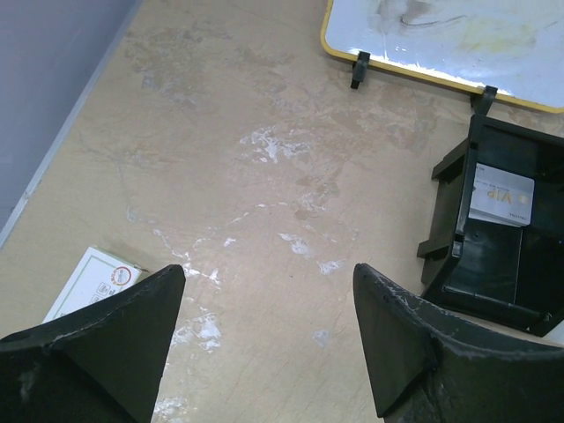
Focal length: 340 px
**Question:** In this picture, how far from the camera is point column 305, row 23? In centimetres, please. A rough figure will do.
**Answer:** That's 43 cm.

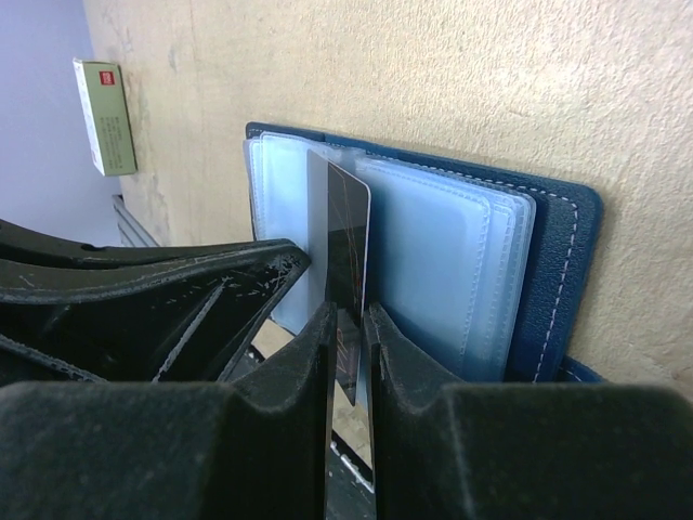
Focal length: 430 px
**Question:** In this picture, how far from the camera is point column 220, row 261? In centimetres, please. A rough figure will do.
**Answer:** That's 16 cm.

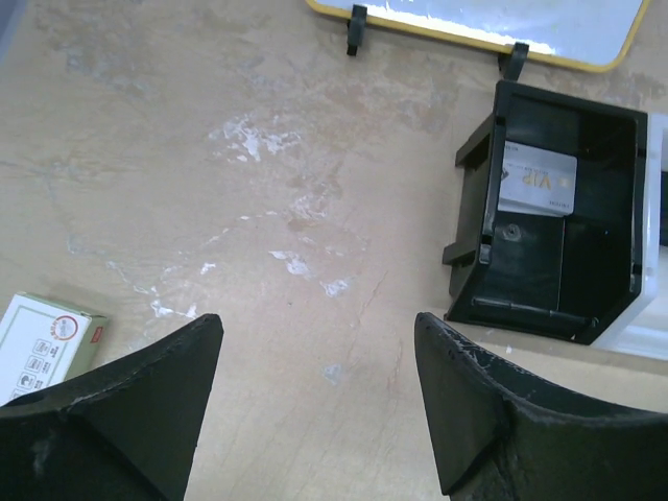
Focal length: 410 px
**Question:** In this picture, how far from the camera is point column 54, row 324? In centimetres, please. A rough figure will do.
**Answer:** That's 28 cm.

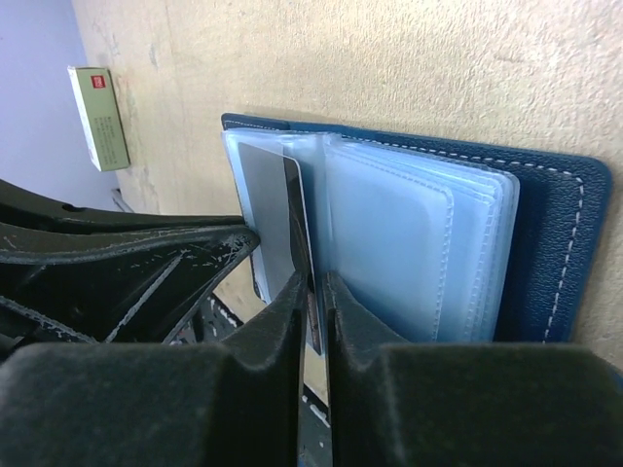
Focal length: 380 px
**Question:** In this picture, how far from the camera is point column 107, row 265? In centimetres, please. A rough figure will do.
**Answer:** That's 16 cm.

